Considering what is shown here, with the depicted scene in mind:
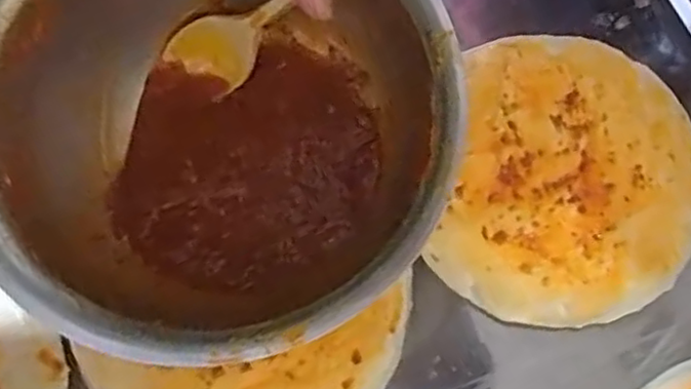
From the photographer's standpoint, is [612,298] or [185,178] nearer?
[185,178]

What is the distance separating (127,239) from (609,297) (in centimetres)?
27.1

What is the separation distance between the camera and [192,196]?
34.3 centimetres

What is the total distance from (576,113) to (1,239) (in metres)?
0.330

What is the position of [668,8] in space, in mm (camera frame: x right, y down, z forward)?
(245, -142, 477)

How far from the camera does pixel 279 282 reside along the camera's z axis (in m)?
0.322

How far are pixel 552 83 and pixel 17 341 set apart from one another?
0.369 m

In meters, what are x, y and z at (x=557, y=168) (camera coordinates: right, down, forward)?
(0.140, -0.017, 0.431)

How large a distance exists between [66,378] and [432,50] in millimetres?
307

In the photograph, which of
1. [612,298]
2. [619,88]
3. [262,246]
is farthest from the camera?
[619,88]

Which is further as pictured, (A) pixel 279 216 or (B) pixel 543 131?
(B) pixel 543 131

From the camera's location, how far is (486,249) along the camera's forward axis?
42.1 centimetres

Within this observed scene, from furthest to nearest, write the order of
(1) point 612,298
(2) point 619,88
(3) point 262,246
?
(2) point 619,88
(1) point 612,298
(3) point 262,246

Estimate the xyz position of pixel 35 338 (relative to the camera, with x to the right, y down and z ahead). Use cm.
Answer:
(-17.8, 8.5, 44.7)

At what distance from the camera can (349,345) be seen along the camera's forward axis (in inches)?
16.38

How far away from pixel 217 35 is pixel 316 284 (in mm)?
133

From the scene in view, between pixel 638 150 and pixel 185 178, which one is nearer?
pixel 185 178

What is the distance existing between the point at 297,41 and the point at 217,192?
8.9 centimetres

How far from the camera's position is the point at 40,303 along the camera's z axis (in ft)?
0.915

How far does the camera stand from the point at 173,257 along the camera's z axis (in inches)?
13.03

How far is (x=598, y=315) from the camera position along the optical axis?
400mm

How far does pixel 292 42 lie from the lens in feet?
1.198

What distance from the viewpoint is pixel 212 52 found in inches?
13.95
